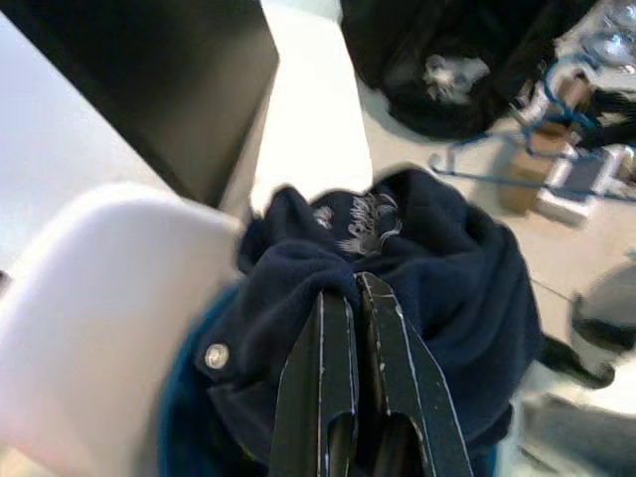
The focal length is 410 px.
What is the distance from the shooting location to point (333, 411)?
6.3 centimetres

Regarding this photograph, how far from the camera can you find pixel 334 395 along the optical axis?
6.6 centimetres

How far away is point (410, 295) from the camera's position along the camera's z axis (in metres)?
0.126

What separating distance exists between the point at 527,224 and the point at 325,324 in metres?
1.041

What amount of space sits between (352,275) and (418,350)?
0.089ft

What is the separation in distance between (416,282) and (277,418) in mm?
78

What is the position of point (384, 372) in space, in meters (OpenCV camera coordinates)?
(0.011, 0.024, 0.070)

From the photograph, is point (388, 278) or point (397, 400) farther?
point (388, 278)

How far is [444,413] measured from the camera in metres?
0.065

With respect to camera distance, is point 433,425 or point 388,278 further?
point 388,278

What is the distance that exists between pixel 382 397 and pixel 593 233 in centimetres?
106.7

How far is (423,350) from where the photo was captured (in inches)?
3.01

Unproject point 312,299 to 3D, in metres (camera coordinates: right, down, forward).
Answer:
(-0.002, 0.016, 0.099)

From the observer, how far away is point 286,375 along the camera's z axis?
7.6 centimetres

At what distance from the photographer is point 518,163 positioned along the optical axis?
1.020 metres

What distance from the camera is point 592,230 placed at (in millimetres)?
936

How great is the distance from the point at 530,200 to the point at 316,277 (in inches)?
41.08

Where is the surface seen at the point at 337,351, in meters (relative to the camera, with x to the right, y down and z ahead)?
(0.003, 0.022, 0.075)

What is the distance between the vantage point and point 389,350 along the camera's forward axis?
2.93 inches

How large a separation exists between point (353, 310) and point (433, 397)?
27 mm
